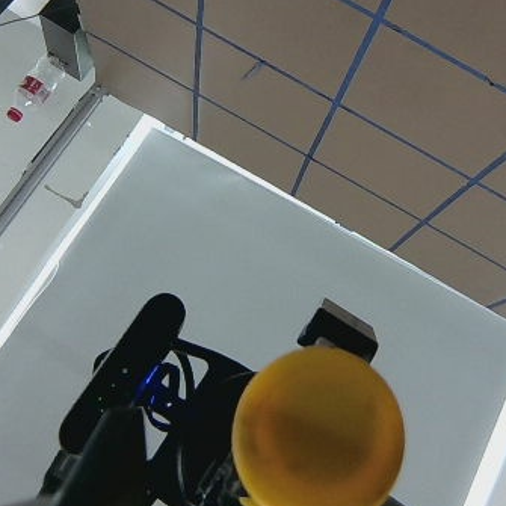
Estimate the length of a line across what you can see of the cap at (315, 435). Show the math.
Actual size ≈ 4.5 cm
Opposite edges: (231, 435), (405, 435)
Size in the image = 405 - 231 = 174 px
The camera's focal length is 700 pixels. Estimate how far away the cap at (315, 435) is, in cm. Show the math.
Distance from the camera = focal length · actual size / size in the image = 700 · 4.5 / 174 = 18.1 cm
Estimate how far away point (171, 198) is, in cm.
243.9
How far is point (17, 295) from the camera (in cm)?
231.2
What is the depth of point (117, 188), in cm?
243.0
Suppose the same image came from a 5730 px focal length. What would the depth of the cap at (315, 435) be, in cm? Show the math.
Distance from the camera = focal length · actual size / size in the image = 5730 · 4.5 / 174 = 148.2 cm
